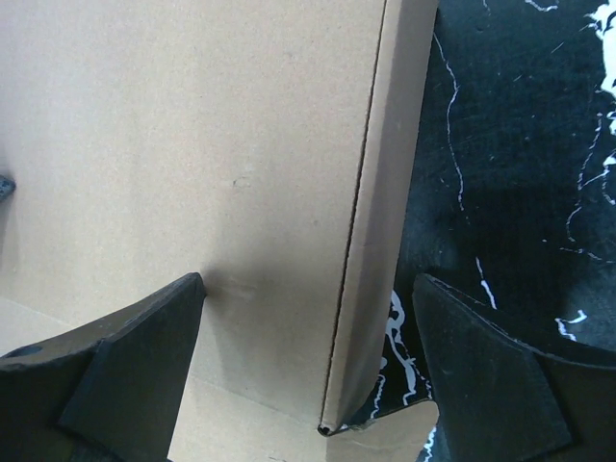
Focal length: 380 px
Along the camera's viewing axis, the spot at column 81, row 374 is 7.1 centimeters out.
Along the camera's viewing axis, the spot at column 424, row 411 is 16.7 centimeters out.
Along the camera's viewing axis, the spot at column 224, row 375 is 15.0 centimeters out.
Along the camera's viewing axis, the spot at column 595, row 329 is 14.7 centimeters out.
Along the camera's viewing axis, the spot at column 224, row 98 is 14.7 centimeters out.
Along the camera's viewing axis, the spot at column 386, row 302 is 16.7 centimeters out.
